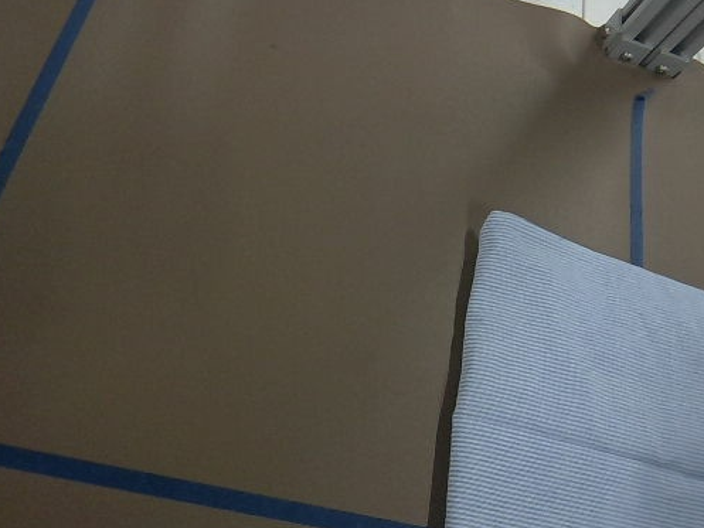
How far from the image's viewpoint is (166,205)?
386 mm

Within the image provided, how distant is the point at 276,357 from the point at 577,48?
34.0 cm

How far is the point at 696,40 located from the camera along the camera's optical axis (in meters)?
0.478

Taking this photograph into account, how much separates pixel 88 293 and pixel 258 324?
90 mm

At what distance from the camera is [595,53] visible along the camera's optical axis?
0.508m

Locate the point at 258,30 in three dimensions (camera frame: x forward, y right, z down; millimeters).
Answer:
(444, -63, -158)

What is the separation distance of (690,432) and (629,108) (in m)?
0.244

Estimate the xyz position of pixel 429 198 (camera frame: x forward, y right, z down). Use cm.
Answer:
(42.7, 5.1, -4.3)

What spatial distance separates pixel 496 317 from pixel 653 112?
0.762ft

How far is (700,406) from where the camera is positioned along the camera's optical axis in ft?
1.354

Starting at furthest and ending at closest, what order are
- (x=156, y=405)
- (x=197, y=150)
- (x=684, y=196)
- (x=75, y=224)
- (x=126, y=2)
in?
(x=684, y=196) > (x=126, y=2) > (x=197, y=150) > (x=75, y=224) > (x=156, y=405)

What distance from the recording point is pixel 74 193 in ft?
1.236

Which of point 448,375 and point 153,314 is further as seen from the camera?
point 448,375

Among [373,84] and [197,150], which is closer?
[197,150]

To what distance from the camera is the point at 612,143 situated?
0.479m

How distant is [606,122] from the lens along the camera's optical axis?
485 mm

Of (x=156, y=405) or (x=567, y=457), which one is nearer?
(x=156, y=405)

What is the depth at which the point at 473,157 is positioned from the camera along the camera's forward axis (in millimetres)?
446

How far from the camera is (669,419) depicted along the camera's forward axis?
404 mm

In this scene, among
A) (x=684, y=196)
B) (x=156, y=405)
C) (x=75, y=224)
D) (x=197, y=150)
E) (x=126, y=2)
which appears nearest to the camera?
(x=156, y=405)

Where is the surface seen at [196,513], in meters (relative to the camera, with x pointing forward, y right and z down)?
(0.332, -0.076, 0.122)

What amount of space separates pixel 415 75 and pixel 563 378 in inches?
9.00

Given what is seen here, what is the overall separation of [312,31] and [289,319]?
0.680 ft
